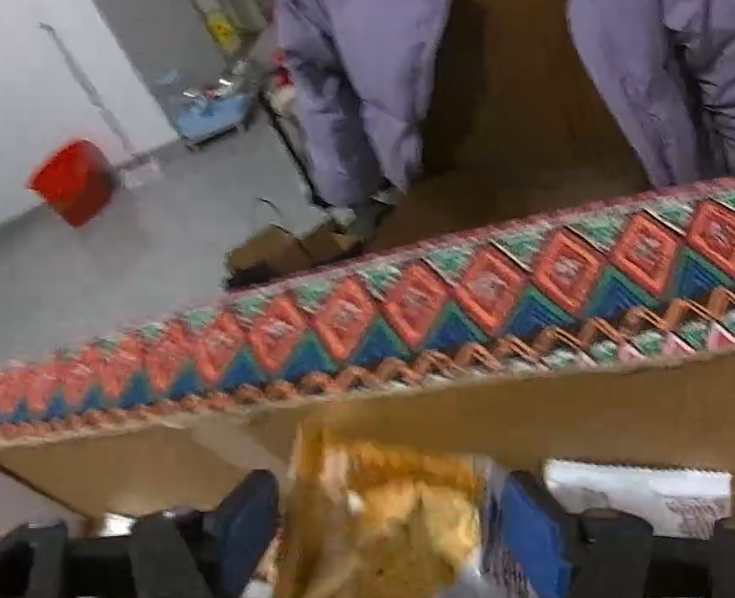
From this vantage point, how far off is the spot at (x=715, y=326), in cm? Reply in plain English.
The z-distance from the camera to the spot at (x=715, y=326) is 21.8 cm.
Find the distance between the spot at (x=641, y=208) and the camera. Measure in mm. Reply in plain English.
The distance between the lens and the spot at (x=641, y=208) is 272 mm.
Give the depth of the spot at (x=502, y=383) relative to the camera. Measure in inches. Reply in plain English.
Looking through the camera, the spot at (x=502, y=383) is about 6.2 in away.
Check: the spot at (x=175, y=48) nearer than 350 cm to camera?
Yep.
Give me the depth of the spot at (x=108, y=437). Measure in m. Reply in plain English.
The camera is separated from the spot at (x=108, y=437) by 0.208 m.
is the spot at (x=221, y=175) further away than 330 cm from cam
Nope.
